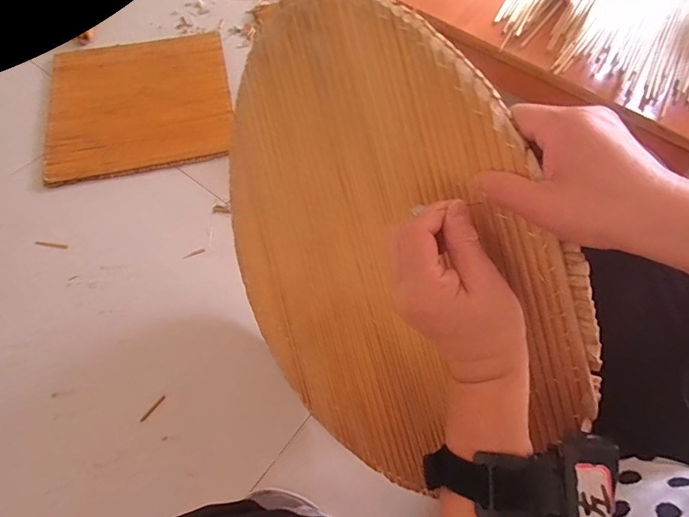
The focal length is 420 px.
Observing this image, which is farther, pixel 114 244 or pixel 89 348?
pixel 114 244

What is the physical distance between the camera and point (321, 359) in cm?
59.5

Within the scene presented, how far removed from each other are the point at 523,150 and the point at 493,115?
0.029 meters

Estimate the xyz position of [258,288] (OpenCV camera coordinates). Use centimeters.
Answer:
(-14.5, 5.0, 71.0)

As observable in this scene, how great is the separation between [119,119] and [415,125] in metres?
0.935

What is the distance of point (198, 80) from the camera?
1.061 m

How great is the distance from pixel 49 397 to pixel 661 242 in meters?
0.863

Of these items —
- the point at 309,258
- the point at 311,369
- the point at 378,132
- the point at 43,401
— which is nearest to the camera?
the point at 378,132

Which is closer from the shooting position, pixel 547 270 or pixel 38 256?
pixel 547 270

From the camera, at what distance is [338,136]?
1.364 ft

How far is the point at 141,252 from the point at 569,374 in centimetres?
79.0

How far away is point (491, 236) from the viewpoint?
301mm

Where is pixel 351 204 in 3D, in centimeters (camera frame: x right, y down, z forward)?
(0.8, -5.6, 43.7)

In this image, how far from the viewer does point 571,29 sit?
83.8 cm

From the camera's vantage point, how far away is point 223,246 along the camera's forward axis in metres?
0.845

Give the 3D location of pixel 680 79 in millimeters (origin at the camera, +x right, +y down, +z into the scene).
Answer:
(630, -335, 789)

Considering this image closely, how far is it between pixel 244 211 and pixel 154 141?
460 millimetres

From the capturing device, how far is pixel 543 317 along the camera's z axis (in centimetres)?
29.4

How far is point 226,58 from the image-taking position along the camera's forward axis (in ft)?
3.538

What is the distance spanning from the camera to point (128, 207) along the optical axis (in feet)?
2.856

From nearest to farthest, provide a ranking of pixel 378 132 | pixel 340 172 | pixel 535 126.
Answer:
pixel 535 126
pixel 378 132
pixel 340 172

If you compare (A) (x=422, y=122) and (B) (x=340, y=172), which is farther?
(B) (x=340, y=172)

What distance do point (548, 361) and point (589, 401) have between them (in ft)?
0.117
